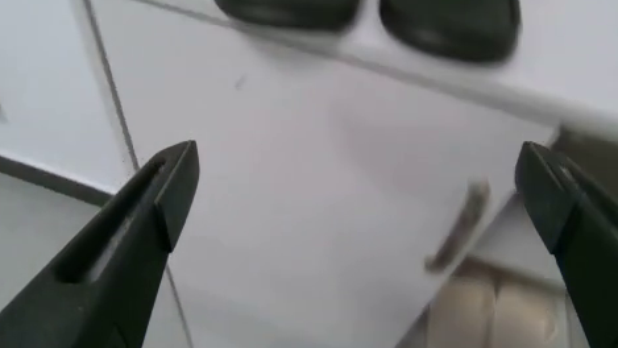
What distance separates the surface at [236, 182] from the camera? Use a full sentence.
The z-distance from the camera to the surface at [236, 182] is 331 millimetres.
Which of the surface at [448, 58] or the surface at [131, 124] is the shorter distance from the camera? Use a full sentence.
Measured from the camera, the closer of the surface at [448, 58] and the surface at [131, 124] is the surface at [448, 58].
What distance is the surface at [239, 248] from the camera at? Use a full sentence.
Relative to the camera, the surface at [239, 248] sits at a depth of 405 millimetres.
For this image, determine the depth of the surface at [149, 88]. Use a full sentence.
The image puts the surface at [149, 88] at a depth of 283 millimetres.
